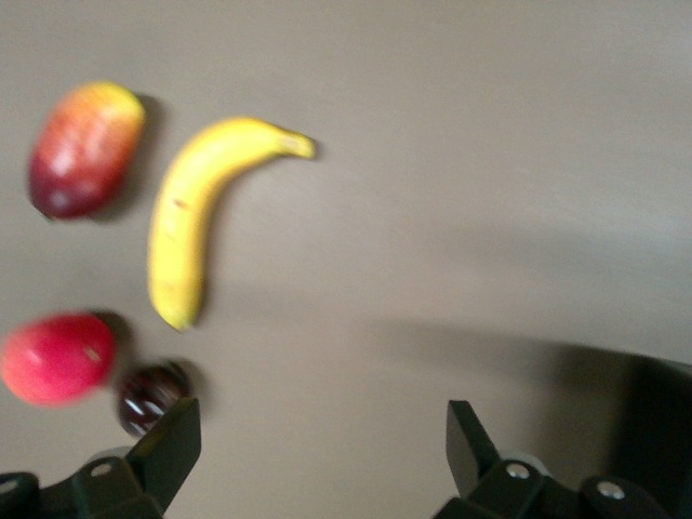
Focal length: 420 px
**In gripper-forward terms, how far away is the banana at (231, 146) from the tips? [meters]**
0.161 m

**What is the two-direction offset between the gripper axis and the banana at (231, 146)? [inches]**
3.1 in left and 5.4 in up

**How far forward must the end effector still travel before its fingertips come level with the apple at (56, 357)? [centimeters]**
15.4 cm

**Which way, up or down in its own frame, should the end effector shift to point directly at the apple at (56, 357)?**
down

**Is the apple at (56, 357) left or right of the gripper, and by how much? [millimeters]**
216 mm left

